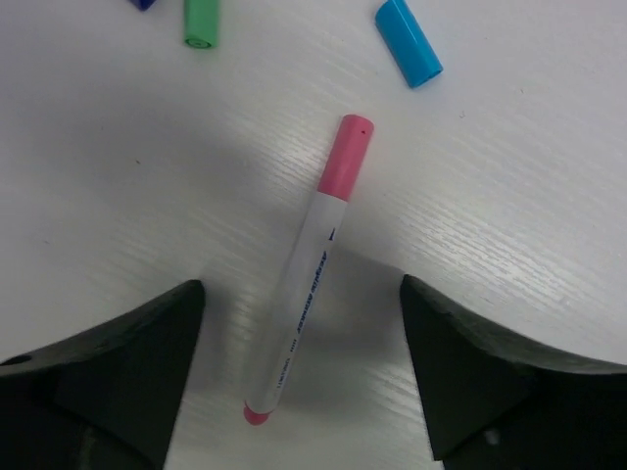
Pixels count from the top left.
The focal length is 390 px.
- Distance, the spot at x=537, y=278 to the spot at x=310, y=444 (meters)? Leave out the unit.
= 0.11
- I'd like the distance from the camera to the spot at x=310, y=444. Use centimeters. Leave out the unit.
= 16
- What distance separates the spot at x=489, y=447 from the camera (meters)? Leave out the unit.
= 0.08
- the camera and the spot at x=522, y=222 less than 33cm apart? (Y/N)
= Y
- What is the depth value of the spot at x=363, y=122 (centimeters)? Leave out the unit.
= 14
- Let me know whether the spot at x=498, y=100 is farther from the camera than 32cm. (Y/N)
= N
